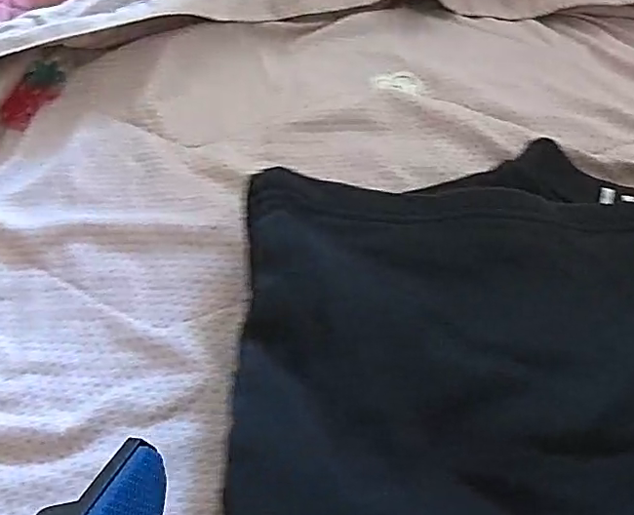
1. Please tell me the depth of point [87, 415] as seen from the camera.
24.0 cm.
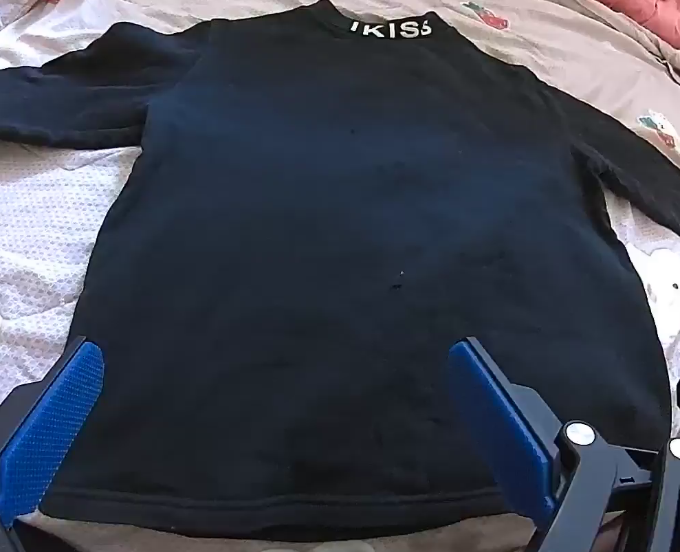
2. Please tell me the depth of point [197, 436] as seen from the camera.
19.8 cm.
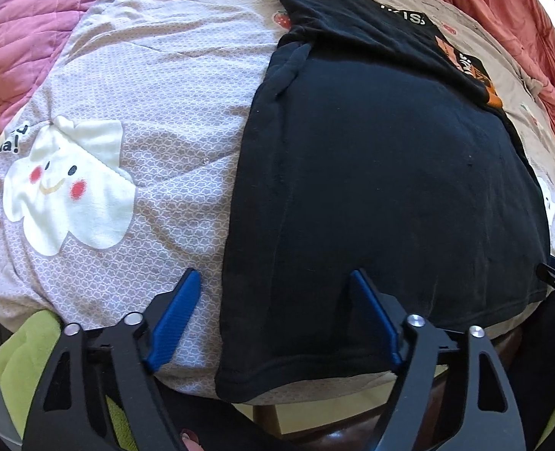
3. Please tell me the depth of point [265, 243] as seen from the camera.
11.1 cm.
